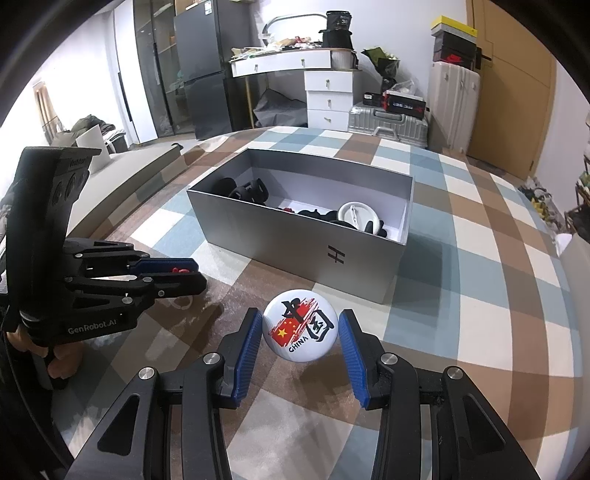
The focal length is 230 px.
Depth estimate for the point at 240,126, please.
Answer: 1742 mm
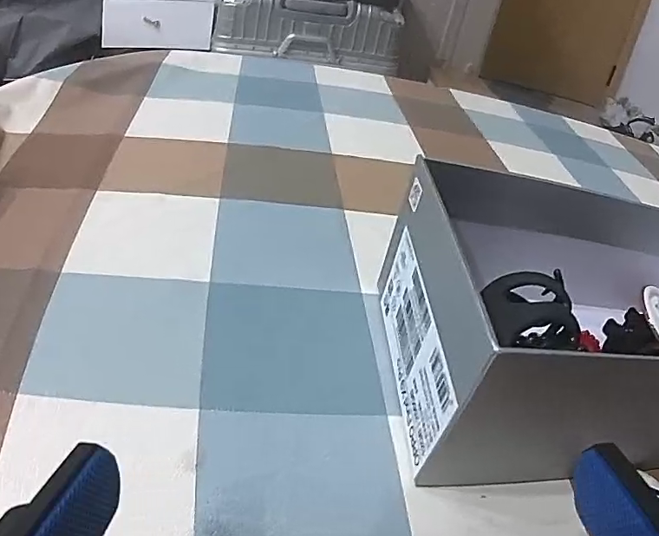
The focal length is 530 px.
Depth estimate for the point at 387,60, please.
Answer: 1306 mm
